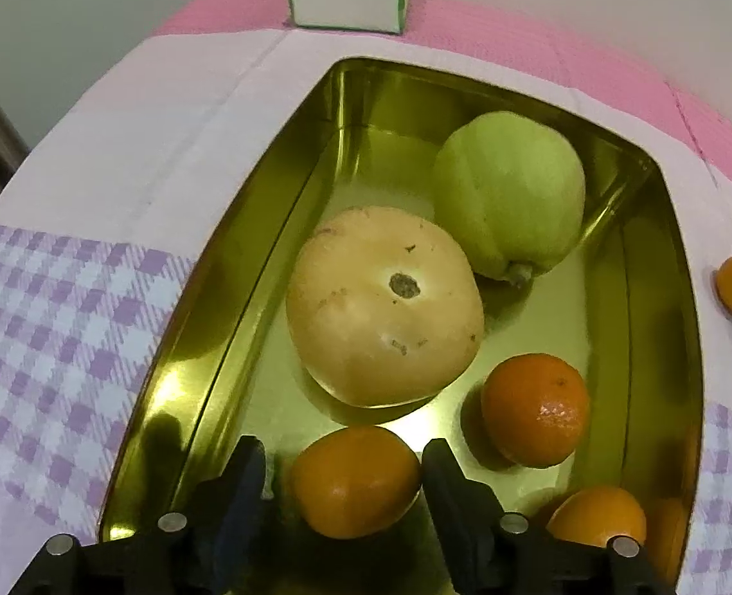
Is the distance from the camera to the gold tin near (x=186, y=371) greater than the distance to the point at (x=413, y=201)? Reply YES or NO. NO
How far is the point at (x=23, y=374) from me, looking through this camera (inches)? Somewhere near 5.4 in.
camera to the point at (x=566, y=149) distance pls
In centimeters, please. 13.1 cm from the camera.
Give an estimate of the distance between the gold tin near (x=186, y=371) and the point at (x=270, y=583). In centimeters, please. ~8.1 cm
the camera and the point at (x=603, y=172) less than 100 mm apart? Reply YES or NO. NO
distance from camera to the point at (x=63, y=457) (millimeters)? Its depth is about 122 mm.
